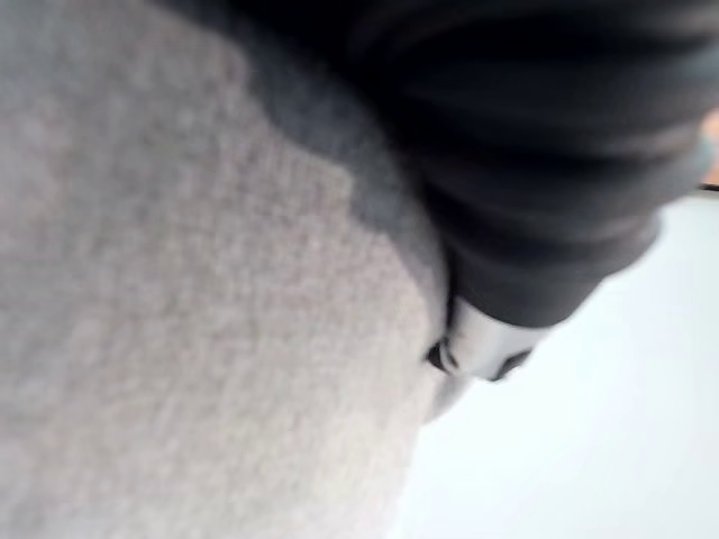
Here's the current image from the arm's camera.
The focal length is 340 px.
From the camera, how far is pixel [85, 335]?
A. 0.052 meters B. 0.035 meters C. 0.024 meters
A.
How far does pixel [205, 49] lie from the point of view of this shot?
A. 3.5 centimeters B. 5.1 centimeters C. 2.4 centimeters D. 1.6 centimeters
B.
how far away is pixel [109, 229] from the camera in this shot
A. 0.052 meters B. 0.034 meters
A.
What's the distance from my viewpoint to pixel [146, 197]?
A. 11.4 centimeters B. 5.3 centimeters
B.
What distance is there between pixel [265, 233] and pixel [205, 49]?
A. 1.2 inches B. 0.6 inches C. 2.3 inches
A.
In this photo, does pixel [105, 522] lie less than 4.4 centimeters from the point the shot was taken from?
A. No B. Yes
A.
